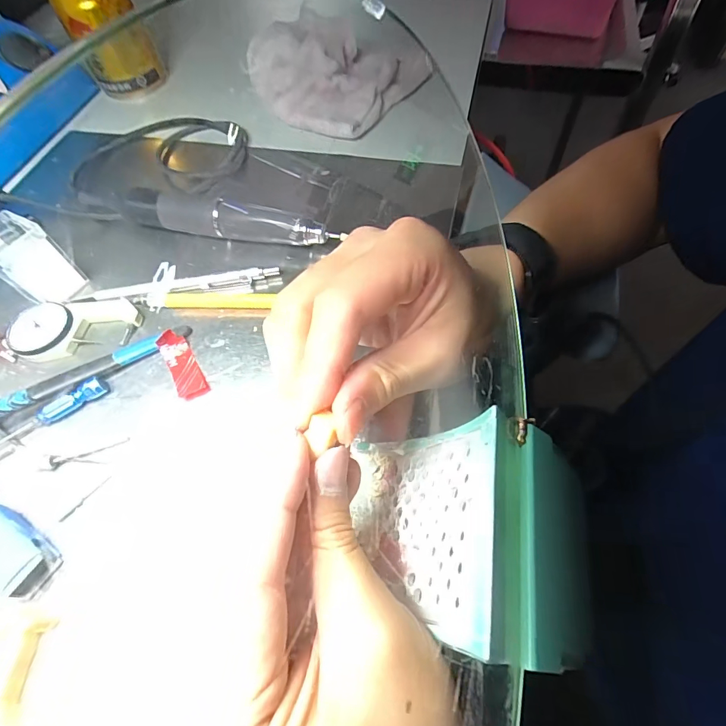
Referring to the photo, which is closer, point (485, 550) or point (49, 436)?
point (485, 550)

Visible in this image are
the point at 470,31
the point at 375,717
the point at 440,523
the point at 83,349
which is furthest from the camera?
the point at 470,31

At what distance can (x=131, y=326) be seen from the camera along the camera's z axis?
0.265m

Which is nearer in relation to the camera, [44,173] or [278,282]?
[278,282]

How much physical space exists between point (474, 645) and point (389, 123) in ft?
1.304

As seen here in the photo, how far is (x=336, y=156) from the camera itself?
0.343 m

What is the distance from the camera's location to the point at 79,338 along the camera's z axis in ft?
0.863

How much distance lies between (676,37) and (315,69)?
1.520 ft

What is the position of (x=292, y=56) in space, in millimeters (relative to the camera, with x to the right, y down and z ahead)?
(-57, -255, 343)

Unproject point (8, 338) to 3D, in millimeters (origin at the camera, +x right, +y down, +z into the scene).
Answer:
(-215, -14, 255)

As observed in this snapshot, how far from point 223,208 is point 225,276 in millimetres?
51

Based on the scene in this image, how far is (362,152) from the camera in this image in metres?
0.339

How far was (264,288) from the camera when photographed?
282 millimetres

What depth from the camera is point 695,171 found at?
274 millimetres

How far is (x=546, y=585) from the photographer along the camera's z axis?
133 millimetres

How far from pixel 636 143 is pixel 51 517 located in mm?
438

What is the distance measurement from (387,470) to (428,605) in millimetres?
67

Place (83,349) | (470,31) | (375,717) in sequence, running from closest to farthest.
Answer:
1. (375,717)
2. (83,349)
3. (470,31)

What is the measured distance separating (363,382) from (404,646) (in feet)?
0.261

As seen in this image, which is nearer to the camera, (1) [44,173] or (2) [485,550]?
(2) [485,550]

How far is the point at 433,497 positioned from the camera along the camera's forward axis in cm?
16.0

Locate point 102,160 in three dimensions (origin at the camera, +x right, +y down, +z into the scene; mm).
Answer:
(-214, -167, 345)

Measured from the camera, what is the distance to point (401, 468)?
7.42 inches
